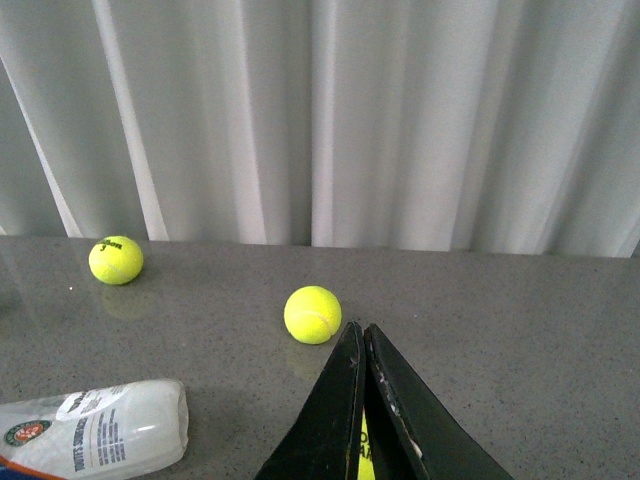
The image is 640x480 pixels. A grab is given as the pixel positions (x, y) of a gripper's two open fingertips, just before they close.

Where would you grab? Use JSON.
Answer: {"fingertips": [[88, 272], [145, 251]]}

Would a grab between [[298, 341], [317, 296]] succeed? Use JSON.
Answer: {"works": true}

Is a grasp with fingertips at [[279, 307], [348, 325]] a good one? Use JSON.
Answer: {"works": true}

